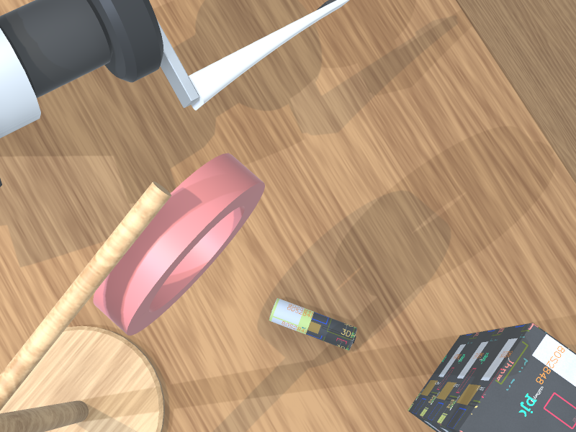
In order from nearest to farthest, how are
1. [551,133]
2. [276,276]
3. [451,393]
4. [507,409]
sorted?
[507,409], [451,393], [276,276], [551,133]

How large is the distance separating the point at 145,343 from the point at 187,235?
28.6cm

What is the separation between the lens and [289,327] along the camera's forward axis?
0.709m

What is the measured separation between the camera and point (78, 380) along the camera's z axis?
0.700 metres

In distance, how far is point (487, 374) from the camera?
520 millimetres

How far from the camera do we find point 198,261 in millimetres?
544

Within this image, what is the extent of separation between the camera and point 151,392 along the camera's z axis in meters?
0.699

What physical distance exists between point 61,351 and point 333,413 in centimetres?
21.0

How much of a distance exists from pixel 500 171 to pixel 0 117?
1.308 feet

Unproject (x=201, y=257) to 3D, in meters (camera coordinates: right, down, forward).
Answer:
(-0.050, 0.024, 0.544)

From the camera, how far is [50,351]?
0.704 meters

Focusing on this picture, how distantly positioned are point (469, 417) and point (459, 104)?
32.3cm

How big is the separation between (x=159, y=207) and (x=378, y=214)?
0.324 m

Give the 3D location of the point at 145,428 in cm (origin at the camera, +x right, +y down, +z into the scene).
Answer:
(-10.6, 15.8, 69.5)

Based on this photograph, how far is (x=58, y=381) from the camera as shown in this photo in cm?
70.0

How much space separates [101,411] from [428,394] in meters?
0.241

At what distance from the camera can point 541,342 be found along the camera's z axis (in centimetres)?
49.9

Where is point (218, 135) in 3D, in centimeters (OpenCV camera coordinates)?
(-5.5, -6.4, 74.4)

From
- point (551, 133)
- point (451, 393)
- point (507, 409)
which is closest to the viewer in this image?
point (507, 409)

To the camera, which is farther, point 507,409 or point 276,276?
point 276,276

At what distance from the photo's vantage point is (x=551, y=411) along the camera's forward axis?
1.619 feet

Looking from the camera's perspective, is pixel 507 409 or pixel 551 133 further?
pixel 551 133
